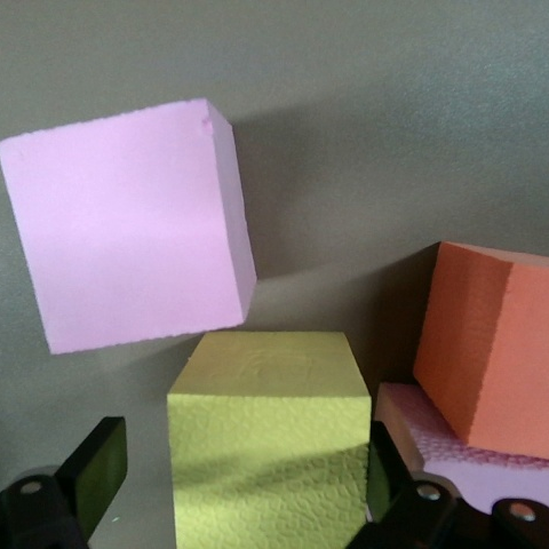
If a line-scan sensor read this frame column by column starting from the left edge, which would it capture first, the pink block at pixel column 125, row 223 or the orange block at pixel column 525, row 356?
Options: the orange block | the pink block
the pink block

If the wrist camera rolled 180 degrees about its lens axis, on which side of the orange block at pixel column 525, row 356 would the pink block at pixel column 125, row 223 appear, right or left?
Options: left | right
right

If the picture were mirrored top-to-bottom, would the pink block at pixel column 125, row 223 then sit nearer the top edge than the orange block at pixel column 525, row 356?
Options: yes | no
no

